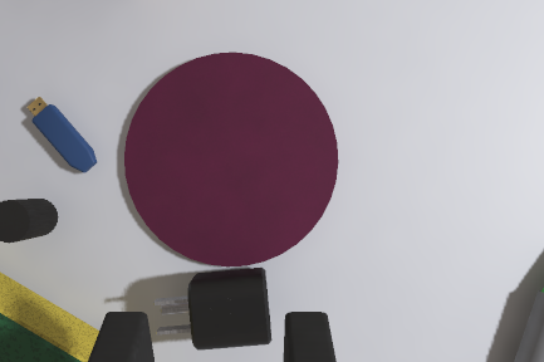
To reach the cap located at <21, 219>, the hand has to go left.
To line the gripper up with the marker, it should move 0.136 m to the right and 0.064 m down.
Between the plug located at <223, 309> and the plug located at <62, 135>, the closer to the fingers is the plug located at <223, 309>.
